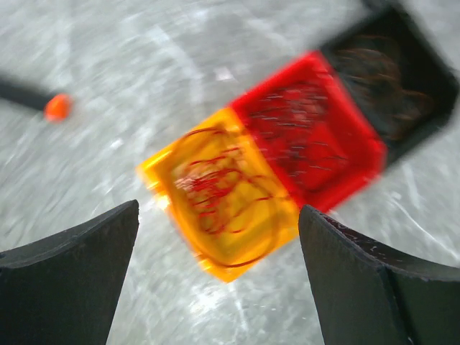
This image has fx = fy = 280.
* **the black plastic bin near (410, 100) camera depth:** 39.4 centimeters
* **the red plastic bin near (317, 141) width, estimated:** 11.7 centimeters
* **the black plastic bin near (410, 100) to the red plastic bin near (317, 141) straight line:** 14.6 centimeters
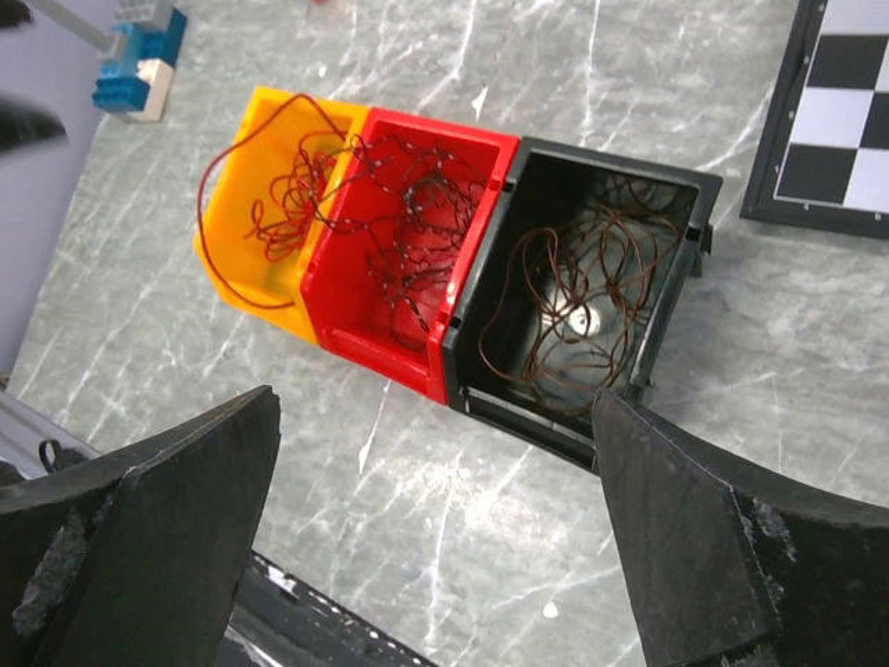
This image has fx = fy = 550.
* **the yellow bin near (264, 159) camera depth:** 45.4 centimeters
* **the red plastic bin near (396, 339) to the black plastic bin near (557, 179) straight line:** 17.4 centimeters
